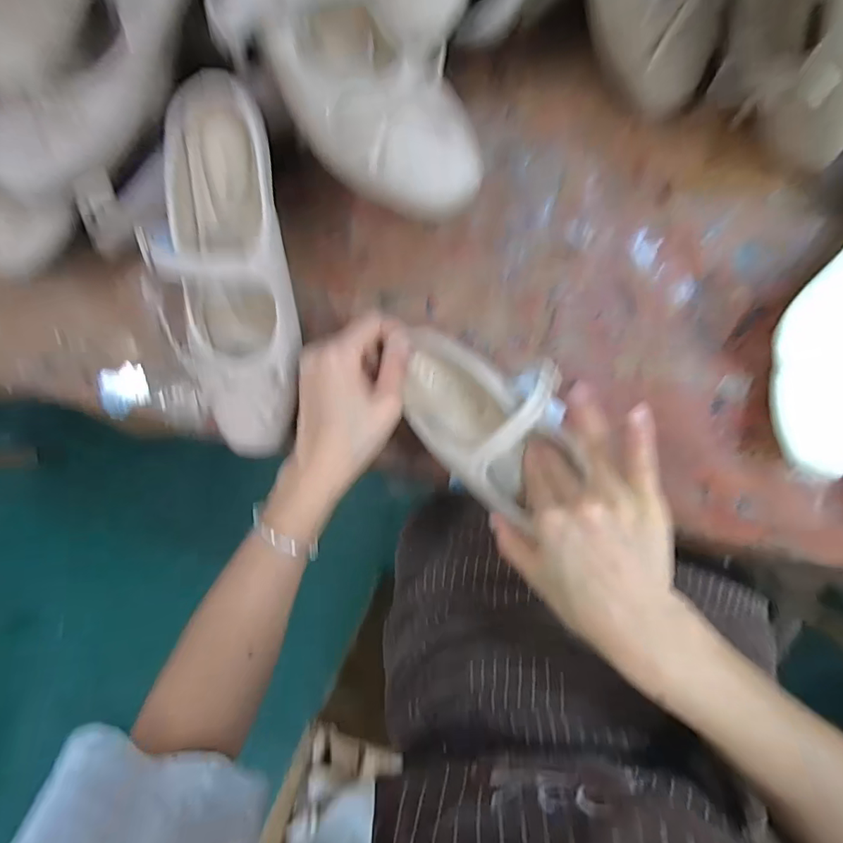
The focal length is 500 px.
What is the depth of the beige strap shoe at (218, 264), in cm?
35.9
